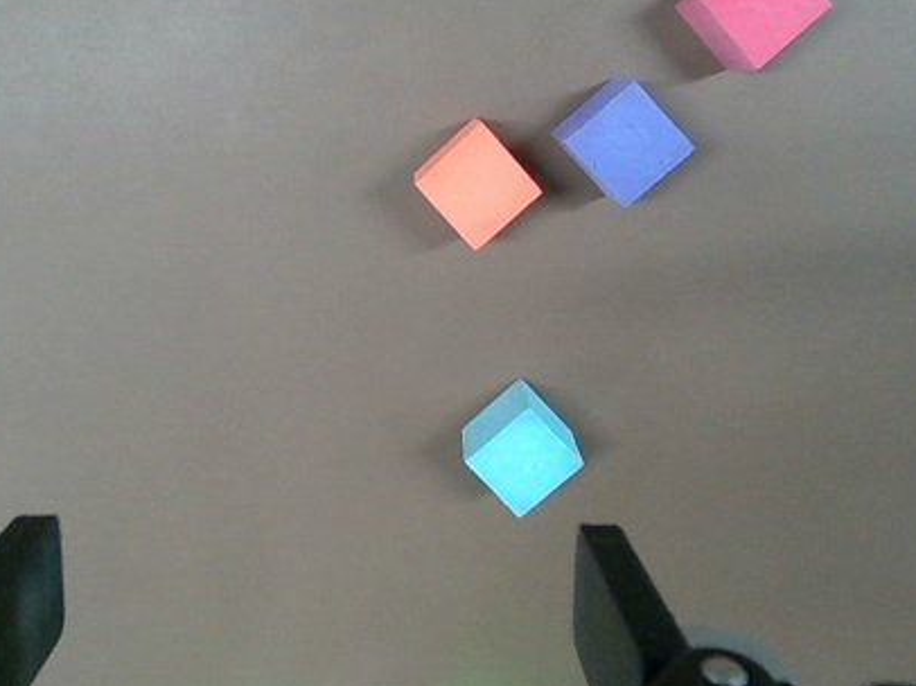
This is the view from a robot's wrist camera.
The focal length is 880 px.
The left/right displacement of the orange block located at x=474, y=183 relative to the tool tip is 76 mm right.
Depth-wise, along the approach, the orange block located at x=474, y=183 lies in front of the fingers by 422 mm.
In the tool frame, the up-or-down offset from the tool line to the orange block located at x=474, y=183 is 61 mm up.
